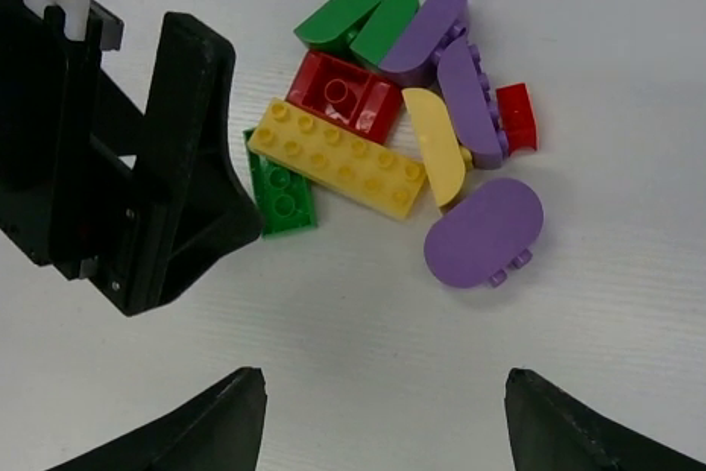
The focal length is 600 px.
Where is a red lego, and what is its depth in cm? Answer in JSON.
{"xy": [337, 91], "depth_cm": 32.8}
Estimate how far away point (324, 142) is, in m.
0.324
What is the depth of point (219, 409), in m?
0.116
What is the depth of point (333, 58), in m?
0.321
